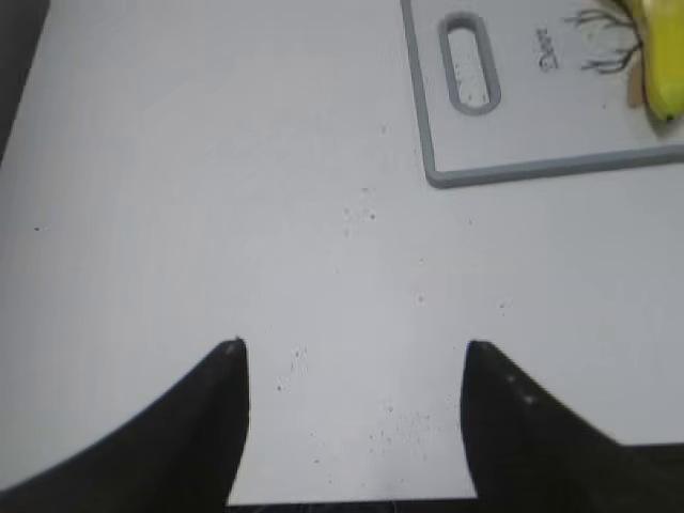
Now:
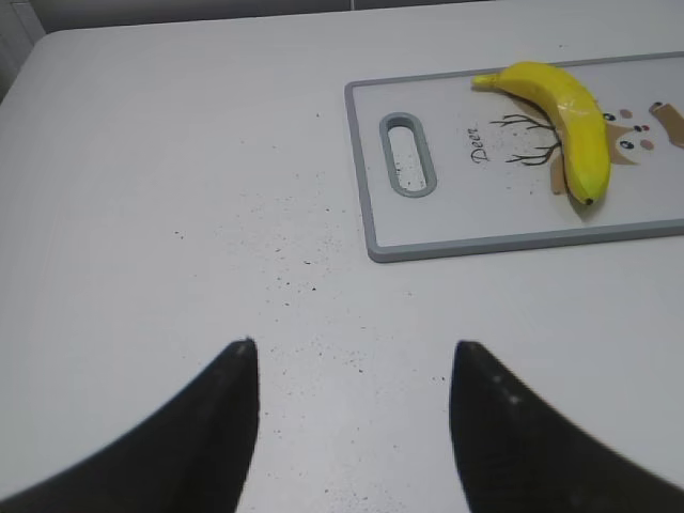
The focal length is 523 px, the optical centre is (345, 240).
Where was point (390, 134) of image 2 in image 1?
[450, 37]
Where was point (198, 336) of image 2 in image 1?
[263, 263]
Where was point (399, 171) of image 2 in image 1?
[459, 82]
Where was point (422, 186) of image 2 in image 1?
[485, 101]
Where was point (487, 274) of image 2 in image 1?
[551, 198]
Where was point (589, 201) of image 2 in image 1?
[669, 117]
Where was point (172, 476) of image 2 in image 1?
on the gripper
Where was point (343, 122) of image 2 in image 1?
[398, 25]
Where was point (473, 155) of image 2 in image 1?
[542, 62]
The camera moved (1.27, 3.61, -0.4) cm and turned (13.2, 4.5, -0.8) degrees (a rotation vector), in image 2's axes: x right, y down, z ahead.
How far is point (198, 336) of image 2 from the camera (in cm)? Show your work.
In image 1: (263, 263)
Lens distortion: small
Without the rotation = (263, 263) rotated by (-13.2, -4.5, 0.8) degrees = (215, 387)
Shift in y = 387 - 336 = 51 px
Pixels from centre = 387 - 240 = 147 px
Depth = (focal length * move down - pixels from centre * move ahead) / shift = (523 * 3.61 - 147 * (-0.4)) / 51 = (1888.03 - (-58.8)) / 51 = 1946.83 / 51 = 38.2 cm
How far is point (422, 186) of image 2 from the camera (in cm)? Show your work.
In image 1: (485, 101)
Lens distortion: small
Without the rotation = (485, 101) rotated by (-13.2, -4.5, 0.8) degrees = (439, 228)
Shift in y = 228 - 186 = 42 px
Pixels from centre = 228 - 240 = -12 px
Depth = (focal length * move down - pixels from centre * move ahead) / shift = (523 * 3.61 - (-12) * (-0.4)) / 42 = (1888.03 - 4.8) / 42 = 1883.23 / 42 = 44.8 cm
